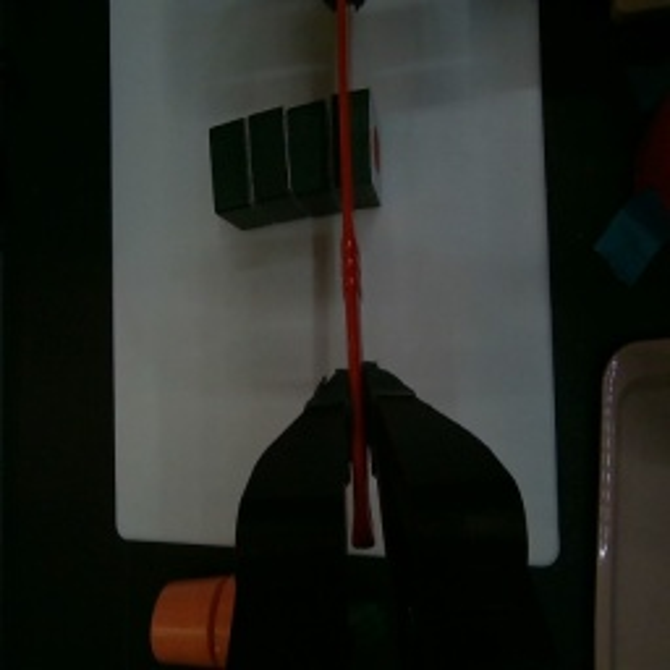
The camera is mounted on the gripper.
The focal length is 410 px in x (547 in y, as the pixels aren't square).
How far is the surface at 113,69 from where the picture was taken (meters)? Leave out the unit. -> 0.245
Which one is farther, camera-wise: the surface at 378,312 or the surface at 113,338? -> surface at 113,338
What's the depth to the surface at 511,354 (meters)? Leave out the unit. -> 0.197
